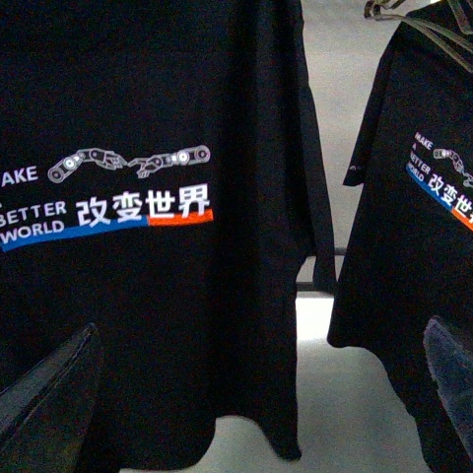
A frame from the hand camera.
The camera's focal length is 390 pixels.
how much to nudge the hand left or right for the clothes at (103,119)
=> My estimate is 12 cm to the left.
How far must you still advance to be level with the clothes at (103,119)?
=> 30 cm more.
